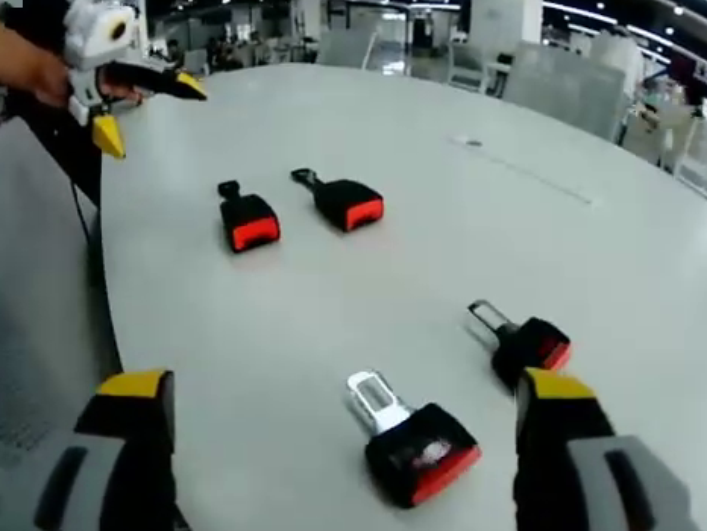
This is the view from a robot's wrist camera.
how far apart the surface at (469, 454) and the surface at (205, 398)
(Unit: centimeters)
Just about 15.9 centimeters.

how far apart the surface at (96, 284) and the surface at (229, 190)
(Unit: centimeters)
Just about 19.9 centimeters.

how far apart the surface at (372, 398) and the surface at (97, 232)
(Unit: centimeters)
Just about 39.1 centimeters.

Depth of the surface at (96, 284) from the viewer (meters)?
Maybe 0.258 meters.

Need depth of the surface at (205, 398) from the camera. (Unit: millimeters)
Maybe 179 millimeters.

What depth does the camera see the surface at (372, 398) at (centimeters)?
Close to 18.8 centimeters.

